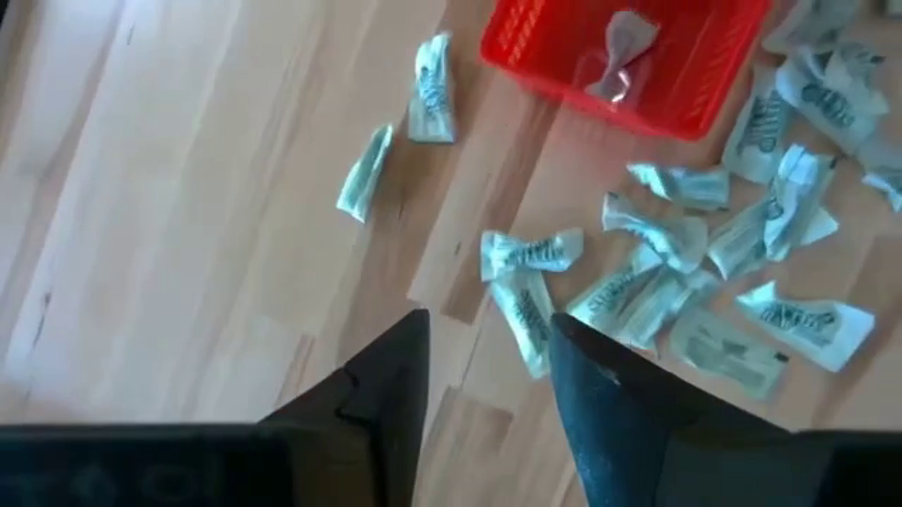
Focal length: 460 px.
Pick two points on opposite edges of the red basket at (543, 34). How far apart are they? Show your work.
Actual span ≈ 10.5 cm
Edge pixels: (508, 70), (737, 70)
Apparent span = 737 − 508 = 229 px
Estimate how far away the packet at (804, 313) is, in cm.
23.2
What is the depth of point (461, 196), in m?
0.28
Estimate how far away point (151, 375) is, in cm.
31.1
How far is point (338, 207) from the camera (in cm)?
28.7
